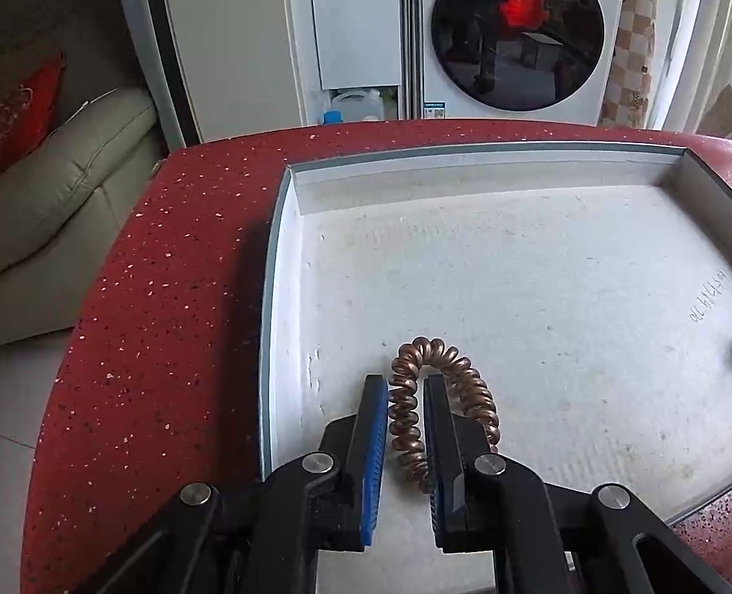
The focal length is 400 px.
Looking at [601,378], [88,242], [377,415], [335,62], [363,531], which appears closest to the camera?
[363,531]

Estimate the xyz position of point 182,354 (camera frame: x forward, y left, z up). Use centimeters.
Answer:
(18.2, 9.2, -2.9)

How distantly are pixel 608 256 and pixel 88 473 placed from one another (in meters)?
0.291

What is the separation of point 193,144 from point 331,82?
1.420 ft

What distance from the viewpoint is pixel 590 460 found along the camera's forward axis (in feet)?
0.409

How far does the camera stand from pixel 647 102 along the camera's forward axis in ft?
3.087

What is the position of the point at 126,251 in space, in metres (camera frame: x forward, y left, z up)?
(0.239, 0.167, 0.029)

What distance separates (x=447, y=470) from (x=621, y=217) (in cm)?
21.4

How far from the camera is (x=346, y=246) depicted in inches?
8.38

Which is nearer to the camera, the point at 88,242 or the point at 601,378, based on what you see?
the point at 601,378

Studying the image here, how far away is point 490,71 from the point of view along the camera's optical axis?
924 millimetres

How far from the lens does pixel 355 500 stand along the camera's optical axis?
2.75 inches

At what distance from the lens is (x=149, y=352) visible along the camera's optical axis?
0.606 ft

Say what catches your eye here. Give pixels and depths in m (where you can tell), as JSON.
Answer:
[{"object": "tray", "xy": [287, 206], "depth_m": 0.197}, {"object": "coil tie", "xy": [406, 416]}]

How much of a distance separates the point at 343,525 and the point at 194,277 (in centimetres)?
18.7

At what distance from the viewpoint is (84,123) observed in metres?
0.585

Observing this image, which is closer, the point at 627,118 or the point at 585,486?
the point at 585,486

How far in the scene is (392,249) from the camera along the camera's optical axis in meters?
0.208
